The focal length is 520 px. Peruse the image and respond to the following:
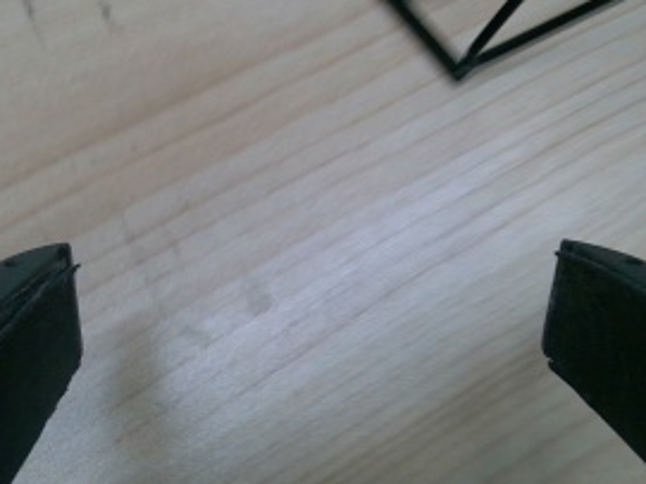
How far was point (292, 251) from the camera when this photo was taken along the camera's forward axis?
0.134 metres

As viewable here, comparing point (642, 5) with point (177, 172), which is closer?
point (177, 172)

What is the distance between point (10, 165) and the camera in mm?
133

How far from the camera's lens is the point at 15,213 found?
129mm

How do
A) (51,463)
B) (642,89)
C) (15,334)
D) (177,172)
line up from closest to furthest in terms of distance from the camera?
(15,334), (51,463), (177,172), (642,89)

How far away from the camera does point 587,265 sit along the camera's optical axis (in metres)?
0.089

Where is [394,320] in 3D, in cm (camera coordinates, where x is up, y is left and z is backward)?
(-1.9, -1.7, -13.1)

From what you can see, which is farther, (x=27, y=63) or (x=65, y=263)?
(x=27, y=63)

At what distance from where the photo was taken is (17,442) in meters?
0.069

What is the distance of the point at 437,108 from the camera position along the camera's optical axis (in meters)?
0.154

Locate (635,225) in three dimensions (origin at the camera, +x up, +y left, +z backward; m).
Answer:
(0.004, -0.080, -0.145)

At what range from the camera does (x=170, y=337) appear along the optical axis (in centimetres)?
12.3

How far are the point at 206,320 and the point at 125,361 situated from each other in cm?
2.2

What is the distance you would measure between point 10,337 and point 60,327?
15 mm

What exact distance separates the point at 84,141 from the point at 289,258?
0.067 meters

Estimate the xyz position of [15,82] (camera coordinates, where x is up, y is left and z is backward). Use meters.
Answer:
(0.048, 0.091, -0.142)

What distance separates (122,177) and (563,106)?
0.417ft

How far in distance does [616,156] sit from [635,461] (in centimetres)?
7.9

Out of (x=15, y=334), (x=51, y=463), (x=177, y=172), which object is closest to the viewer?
(x=15, y=334)

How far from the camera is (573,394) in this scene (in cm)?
12.7

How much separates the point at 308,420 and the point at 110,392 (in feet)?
0.154

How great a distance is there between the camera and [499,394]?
125 mm

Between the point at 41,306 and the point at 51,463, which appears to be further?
the point at 51,463
